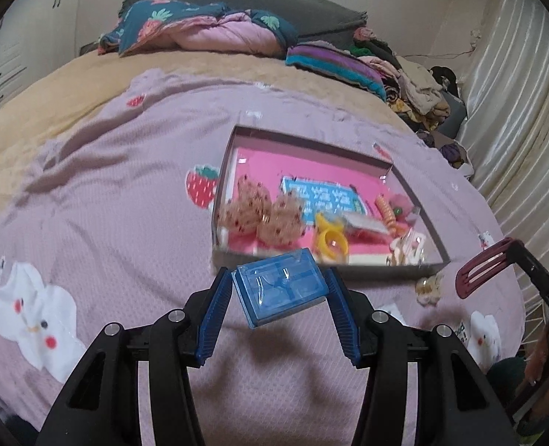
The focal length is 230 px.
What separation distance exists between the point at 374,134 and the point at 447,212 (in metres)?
0.29

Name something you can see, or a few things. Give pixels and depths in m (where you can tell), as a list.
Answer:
- lilac waffle-textured blanket (130, 190): 0.233 m
- clear pale-blue plastic case (281, 291)
- shallow grey-walled tray (307, 140): 0.351 m
- blue-and-white printed card (322, 197): 0.306 m

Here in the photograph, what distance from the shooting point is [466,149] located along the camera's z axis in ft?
4.38

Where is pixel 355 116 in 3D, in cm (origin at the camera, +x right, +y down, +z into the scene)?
(24.5, -32.5, 60.6)

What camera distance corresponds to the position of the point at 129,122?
0.984ft

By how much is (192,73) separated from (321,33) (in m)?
1.54

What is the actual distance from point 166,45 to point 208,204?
1.17 metres

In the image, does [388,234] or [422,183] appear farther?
[422,183]

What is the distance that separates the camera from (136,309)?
0.15 meters

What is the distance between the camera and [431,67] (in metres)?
1.43

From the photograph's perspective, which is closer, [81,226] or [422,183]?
[81,226]

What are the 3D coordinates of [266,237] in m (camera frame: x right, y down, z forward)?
(-0.007, 0.013, 0.208)

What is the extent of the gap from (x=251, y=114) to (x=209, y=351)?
43.1cm

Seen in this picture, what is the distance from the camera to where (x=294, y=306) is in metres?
0.10

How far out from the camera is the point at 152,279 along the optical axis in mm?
176

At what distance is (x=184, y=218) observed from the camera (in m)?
0.23

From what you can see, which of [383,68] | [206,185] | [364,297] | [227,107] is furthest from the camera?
[383,68]

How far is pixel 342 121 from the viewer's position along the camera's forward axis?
21.28 inches
